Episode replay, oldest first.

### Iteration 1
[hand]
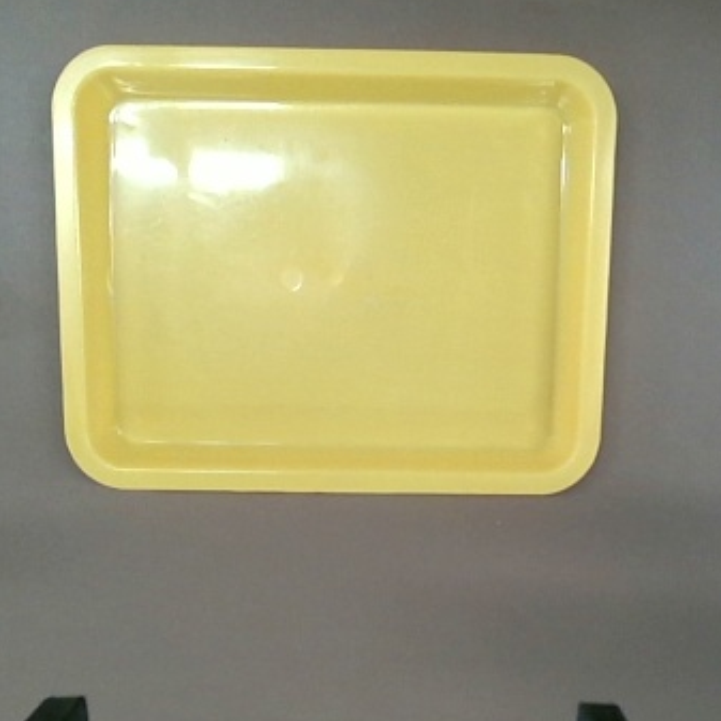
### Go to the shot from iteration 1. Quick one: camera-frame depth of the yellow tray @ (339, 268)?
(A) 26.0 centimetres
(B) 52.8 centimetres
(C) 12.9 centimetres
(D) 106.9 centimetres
(B)


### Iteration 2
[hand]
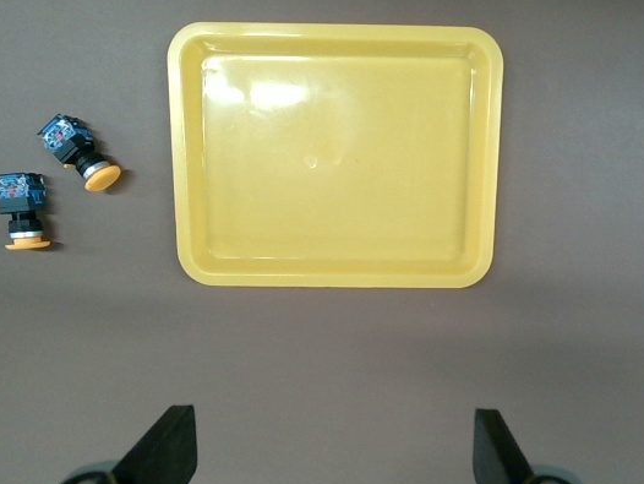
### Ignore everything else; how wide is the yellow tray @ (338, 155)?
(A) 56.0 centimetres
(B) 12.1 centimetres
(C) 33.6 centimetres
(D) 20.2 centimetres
(C)

